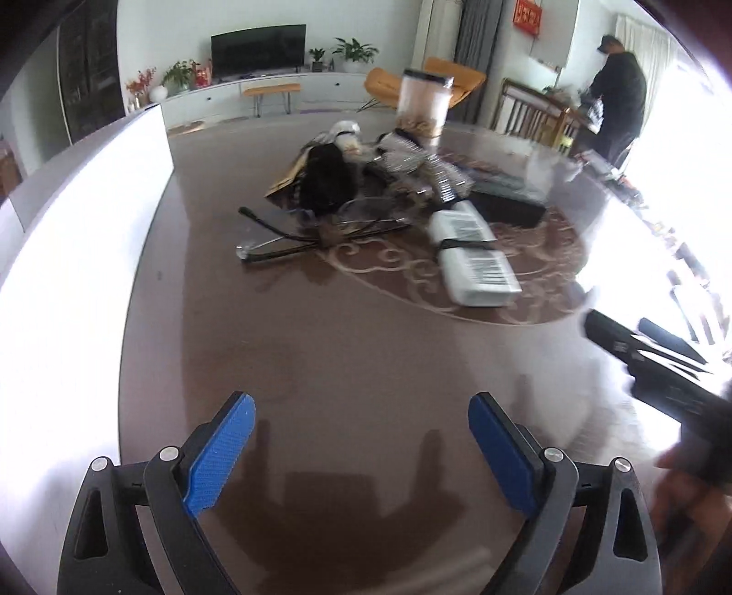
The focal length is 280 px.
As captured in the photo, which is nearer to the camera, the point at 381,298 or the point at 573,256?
the point at 381,298

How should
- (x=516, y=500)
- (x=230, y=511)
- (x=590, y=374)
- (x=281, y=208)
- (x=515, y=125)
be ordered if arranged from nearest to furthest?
(x=516, y=500)
(x=230, y=511)
(x=590, y=374)
(x=281, y=208)
(x=515, y=125)

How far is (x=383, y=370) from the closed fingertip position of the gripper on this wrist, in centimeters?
2.5

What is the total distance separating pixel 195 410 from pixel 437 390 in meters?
0.132

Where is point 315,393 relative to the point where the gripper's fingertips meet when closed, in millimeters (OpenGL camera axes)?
(-22, -4, -9)

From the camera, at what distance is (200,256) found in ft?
0.616

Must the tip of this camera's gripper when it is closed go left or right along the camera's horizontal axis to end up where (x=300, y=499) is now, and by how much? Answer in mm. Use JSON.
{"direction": "left", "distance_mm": 27}

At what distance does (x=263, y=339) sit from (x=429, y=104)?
439 millimetres

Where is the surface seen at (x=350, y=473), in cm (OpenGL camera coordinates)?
(-0.4, -7.3, -11.9)

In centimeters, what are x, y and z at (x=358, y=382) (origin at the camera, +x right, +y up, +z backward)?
(0.0, -3.3, -14.5)

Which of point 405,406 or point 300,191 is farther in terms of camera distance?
point 300,191

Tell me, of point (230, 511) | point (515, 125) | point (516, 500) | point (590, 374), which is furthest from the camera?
point (515, 125)

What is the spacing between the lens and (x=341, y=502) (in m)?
0.111

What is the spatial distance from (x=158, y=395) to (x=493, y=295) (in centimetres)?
21.6

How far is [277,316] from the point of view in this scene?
0.164 meters

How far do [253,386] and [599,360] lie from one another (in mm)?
254

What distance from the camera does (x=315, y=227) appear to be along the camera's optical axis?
0.687 feet

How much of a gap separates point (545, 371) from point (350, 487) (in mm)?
143

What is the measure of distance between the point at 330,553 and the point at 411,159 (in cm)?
26.8

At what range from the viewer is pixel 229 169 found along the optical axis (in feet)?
0.910

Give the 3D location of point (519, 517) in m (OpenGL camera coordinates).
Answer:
(0.086, -0.106, -0.104)

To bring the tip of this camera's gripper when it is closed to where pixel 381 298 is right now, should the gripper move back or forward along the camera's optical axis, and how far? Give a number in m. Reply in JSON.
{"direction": "forward", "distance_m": 0.048}

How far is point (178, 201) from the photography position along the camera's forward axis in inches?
9.28

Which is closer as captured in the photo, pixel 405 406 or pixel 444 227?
pixel 405 406

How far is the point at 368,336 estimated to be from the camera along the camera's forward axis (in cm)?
16.2

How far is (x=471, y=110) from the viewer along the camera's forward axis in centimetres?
194.4

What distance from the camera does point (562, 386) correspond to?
0.152 m
